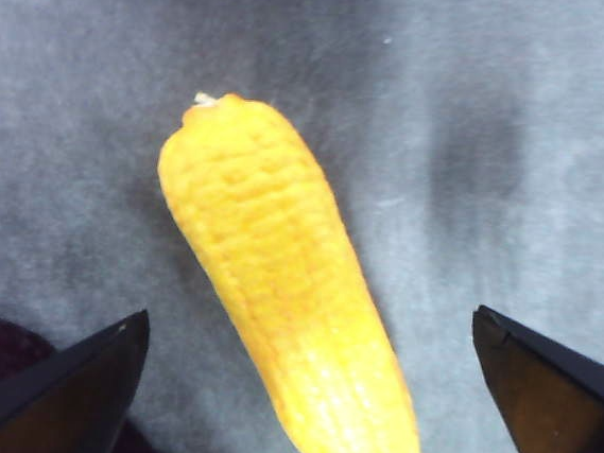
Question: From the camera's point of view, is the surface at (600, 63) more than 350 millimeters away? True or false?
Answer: False.

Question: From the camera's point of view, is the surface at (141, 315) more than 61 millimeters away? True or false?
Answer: True.

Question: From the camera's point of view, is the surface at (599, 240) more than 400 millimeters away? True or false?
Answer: False.

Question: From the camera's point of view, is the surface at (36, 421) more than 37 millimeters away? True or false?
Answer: True.

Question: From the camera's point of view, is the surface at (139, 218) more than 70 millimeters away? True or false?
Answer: True.

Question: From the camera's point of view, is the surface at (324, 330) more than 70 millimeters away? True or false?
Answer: True.

